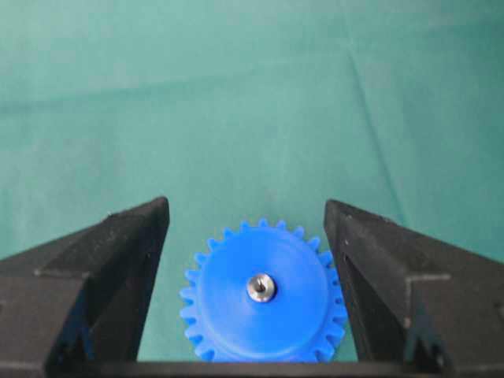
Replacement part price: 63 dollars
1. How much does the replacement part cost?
The replacement part costs 63 dollars.
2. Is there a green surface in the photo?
Yes, there is.
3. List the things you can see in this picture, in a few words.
Blue gear, metal pin, green cloth, dark gripper fingers
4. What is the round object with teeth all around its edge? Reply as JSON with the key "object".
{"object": "gear"}
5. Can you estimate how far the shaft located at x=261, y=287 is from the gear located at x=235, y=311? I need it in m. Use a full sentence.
In the real scene, the gear located at x=235, y=311 and the shaft located at x=261, y=287 are separated by 0.015 meters, point to point.
